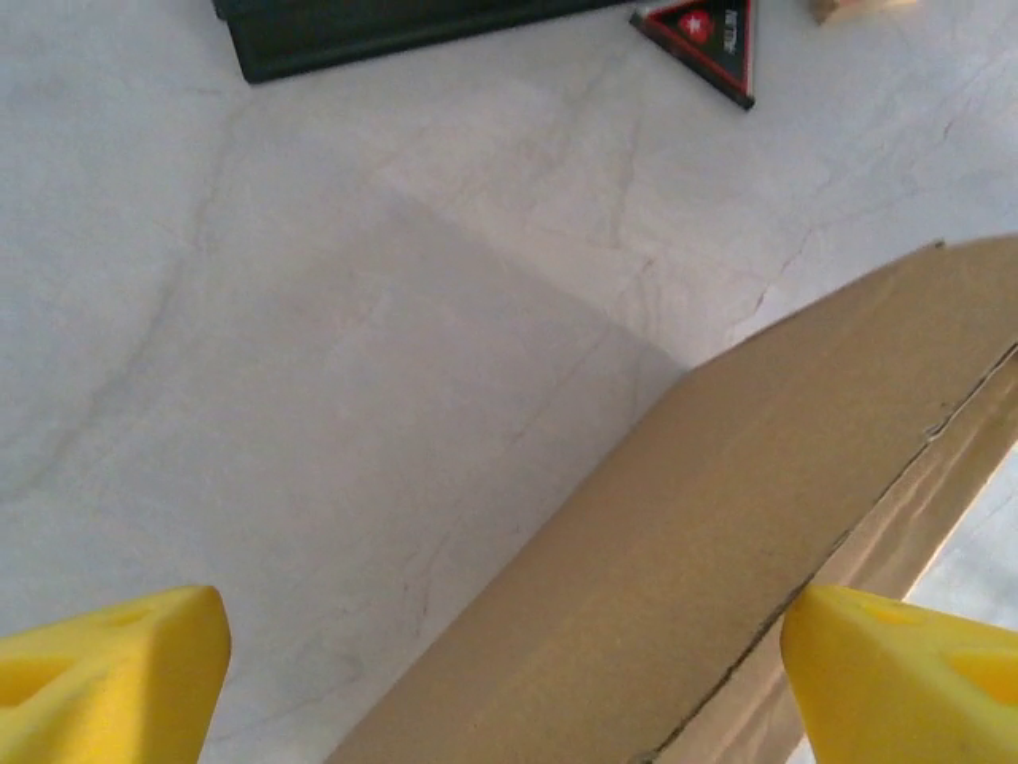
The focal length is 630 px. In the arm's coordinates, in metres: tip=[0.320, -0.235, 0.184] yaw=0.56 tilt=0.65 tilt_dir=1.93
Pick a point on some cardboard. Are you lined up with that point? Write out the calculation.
Cardboard: pixel (864, 413)
Going straight down, the gripper lands at: (444, 543)
Error right in the picture ~ 0.067 m
Error up in the picture ~ 0.033 m
Picture right, in the arm's axes = (cos(yaw), sin(yaw)) = (cos(0.56), sin(0.56)) = (0.847, 0.531)
Picture up, in the arm's axes = (-sin(yaw), cos(yaw)) = (-0.531, 0.847)
Move = error right * picture right + error up * picture up = 0.067 * (0.847, 0.531) + 0.033 * (-0.531, 0.847) = (0.039, 0.064) m
Target = tip + move = (0.320, -0.235) + (0.039, 0.064) = (0.359, -0.171) m
Distance to move = sqrt(0.039**2 + 0.064**2) = 0.075 m
Lined up (within 0.02 m)? 0.075 >= 0.02, so no
